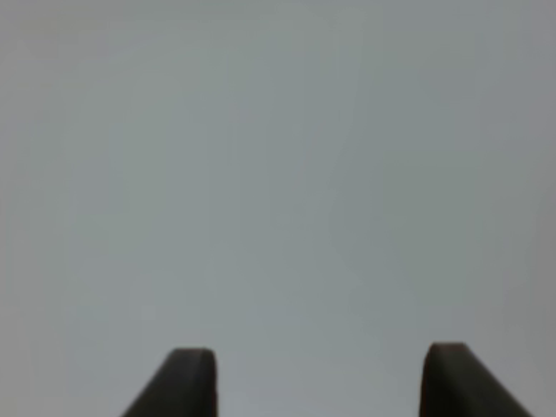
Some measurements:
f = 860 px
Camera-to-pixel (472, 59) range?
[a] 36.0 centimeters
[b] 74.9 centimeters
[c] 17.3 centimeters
a
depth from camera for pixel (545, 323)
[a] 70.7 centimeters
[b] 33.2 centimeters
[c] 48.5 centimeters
b
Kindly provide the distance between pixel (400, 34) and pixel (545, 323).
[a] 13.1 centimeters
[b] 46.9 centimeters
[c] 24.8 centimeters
a
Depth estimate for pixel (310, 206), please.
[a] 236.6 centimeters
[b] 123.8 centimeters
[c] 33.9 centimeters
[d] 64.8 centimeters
c
